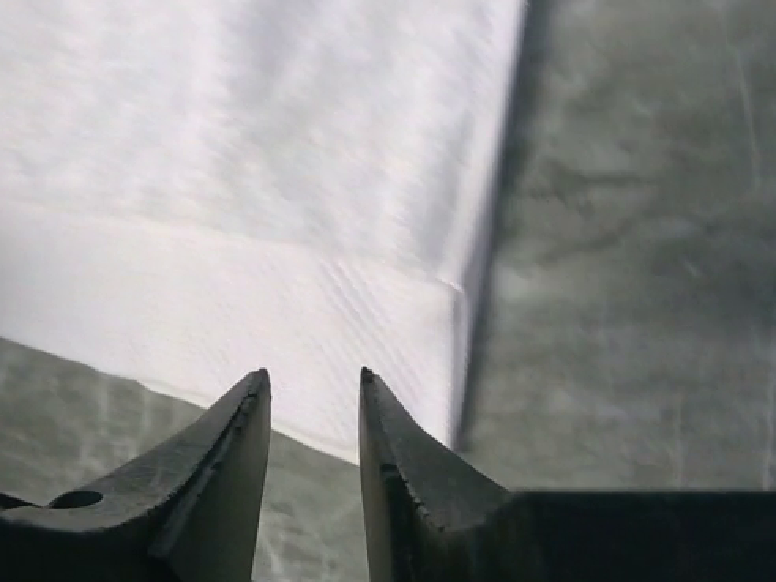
Prompt: How far in front of the end effector tip, along its axis, is the white towel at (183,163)? In centimetres, please. No need to be exact. Say it as you would aloud.
Response: Ten centimetres

Prompt: Figure out whether the white towel lies left or right of the hand.
Response: Left

